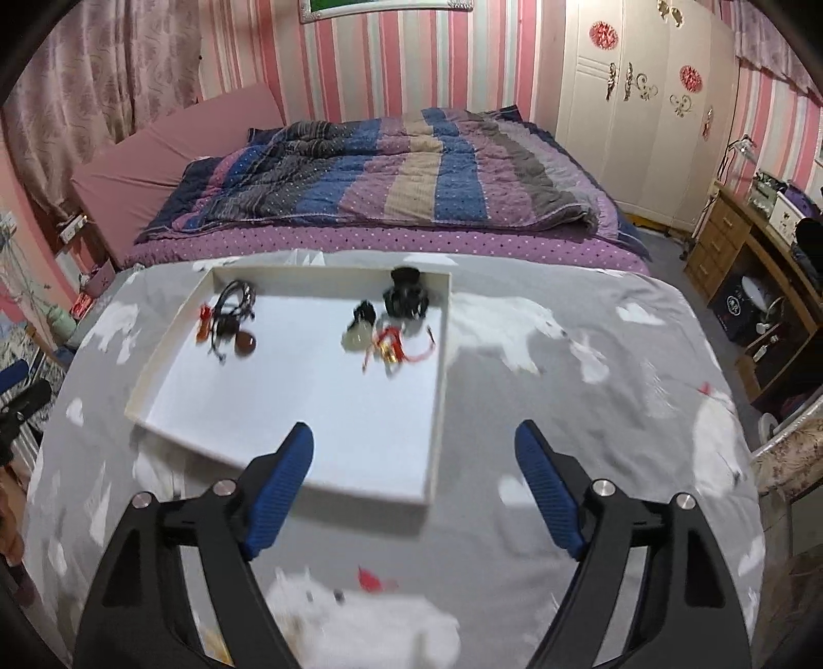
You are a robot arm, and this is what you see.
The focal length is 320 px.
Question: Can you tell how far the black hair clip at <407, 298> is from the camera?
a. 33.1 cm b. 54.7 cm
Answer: a. 33.1 cm

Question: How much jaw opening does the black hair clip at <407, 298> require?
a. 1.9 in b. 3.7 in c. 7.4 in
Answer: a. 1.9 in

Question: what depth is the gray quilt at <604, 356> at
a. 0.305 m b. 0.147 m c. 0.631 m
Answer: a. 0.305 m

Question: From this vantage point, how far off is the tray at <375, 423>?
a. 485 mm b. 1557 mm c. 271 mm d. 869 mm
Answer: c. 271 mm

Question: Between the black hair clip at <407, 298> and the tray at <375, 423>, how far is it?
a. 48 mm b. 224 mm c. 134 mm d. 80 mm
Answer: c. 134 mm

